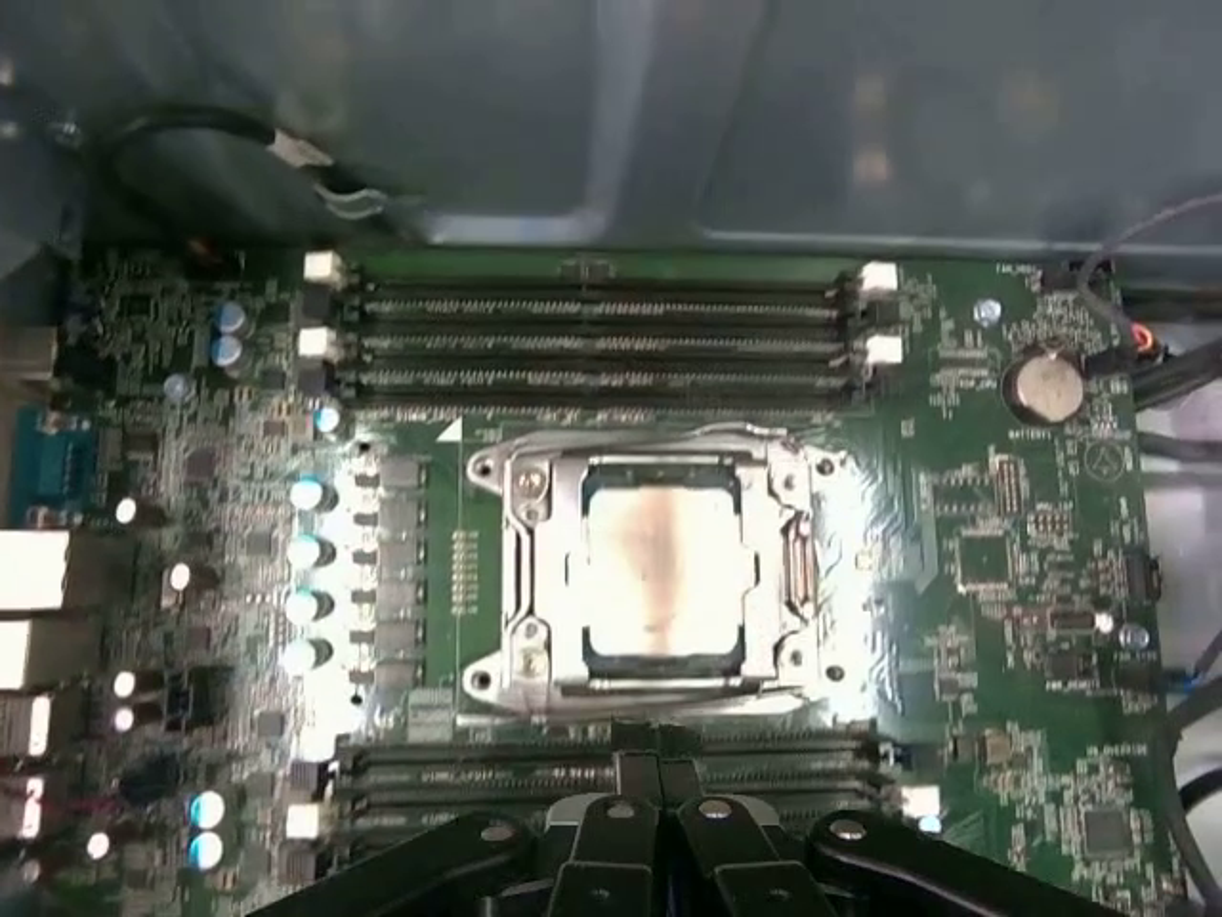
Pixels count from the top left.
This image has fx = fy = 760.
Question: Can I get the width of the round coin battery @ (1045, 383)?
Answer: 0.9 inches

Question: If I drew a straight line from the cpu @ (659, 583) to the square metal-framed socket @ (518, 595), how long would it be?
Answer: 1.5 inches

